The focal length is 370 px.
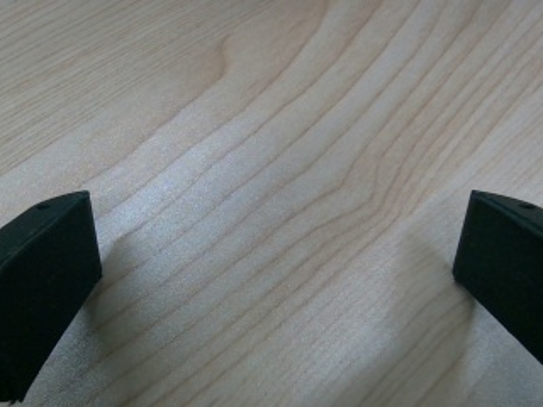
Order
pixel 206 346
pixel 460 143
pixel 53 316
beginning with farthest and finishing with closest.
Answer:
pixel 460 143 → pixel 206 346 → pixel 53 316

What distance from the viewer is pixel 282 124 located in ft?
0.39

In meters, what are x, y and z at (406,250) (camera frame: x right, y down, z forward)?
(0.037, 0.013, 0.104)

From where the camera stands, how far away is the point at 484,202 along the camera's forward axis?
0.263ft

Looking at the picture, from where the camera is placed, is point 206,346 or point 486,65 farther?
point 486,65

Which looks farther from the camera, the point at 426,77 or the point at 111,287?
the point at 426,77

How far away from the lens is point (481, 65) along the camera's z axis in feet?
0.43

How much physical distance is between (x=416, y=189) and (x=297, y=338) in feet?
0.18

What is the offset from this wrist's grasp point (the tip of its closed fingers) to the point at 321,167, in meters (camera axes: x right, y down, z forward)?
(0.013, -0.013, 0.000)

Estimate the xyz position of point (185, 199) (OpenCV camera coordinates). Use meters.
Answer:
(-0.025, -0.001, 0.105)

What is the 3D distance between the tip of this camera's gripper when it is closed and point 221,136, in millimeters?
29

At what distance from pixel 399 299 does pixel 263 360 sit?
3.9cm

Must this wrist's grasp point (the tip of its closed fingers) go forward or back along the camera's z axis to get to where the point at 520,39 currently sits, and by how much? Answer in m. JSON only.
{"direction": "forward", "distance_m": 0.026}

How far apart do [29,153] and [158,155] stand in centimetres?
4.0

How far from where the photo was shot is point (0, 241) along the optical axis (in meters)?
0.06

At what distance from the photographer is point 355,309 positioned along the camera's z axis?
0.317 feet

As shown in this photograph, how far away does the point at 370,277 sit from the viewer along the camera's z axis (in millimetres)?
100

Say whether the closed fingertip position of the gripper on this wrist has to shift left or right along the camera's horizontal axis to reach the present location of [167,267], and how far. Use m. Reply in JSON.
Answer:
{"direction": "left", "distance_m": 0.030}

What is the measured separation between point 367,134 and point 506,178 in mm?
43

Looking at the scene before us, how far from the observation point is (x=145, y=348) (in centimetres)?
8.9

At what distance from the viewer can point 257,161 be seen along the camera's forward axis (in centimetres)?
11.2

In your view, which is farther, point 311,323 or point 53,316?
point 311,323

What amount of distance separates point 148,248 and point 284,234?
38 millimetres

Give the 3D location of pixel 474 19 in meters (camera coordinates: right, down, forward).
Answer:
(0.075, -0.068, 0.141)

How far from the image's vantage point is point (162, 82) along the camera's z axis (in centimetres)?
12.2

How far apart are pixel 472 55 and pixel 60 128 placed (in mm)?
142

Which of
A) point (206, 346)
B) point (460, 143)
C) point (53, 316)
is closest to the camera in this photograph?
point (53, 316)
